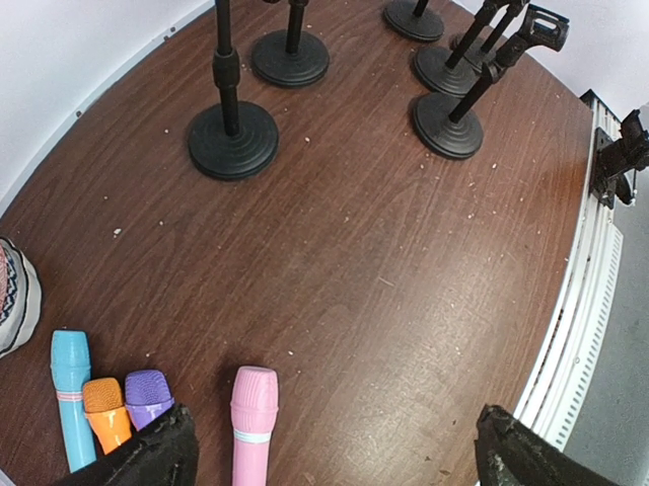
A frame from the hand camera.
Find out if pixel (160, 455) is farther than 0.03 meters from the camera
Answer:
yes
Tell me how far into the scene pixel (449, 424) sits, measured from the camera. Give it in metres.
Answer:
0.350 meters
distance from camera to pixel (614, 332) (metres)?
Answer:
0.430 meters
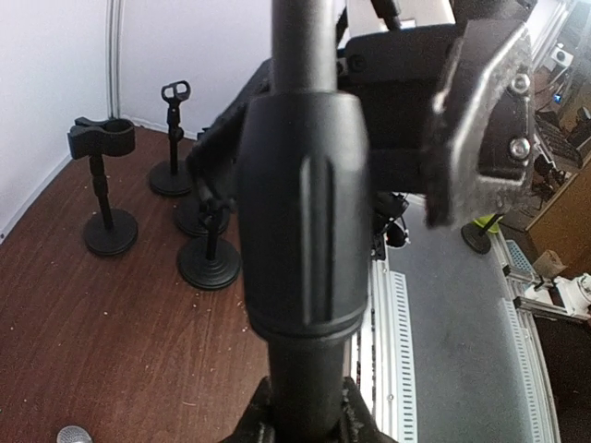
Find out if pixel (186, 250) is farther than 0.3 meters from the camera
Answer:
yes
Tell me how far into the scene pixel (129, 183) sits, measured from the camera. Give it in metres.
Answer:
0.608 meters
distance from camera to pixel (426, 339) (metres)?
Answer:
0.565 meters
